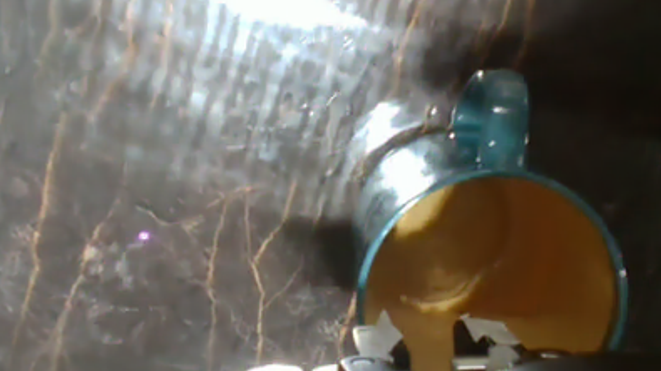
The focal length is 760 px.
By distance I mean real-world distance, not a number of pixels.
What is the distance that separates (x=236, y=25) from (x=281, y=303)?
0.413ft

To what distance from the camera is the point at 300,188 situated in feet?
1.096

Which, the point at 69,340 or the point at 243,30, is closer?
the point at 243,30

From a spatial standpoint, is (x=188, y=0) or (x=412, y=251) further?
(x=412, y=251)

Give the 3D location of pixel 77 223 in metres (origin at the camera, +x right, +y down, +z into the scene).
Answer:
(-0.114, 0.017, 0.339)

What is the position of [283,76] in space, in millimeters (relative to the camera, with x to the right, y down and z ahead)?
(-20, -47, 323)

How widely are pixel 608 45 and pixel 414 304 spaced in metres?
0.137

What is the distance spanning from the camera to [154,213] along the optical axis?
1.106ft

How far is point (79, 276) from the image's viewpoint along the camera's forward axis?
34.4 cm

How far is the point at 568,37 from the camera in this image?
319 millimetres

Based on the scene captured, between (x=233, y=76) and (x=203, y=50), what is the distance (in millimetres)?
17

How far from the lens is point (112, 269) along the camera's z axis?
1.126ft

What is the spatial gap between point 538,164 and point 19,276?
0.238 metres

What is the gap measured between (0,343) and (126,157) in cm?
11.0

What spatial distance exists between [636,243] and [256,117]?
0.174 meters

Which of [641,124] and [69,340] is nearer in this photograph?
[641,124]

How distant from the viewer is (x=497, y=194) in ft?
1.083

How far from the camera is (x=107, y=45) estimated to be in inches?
12.64

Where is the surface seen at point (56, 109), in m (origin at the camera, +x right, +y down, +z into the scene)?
(-0.120, -0.033, 0.328)

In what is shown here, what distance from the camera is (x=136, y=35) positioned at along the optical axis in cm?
32.0

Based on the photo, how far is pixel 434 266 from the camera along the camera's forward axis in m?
0.338
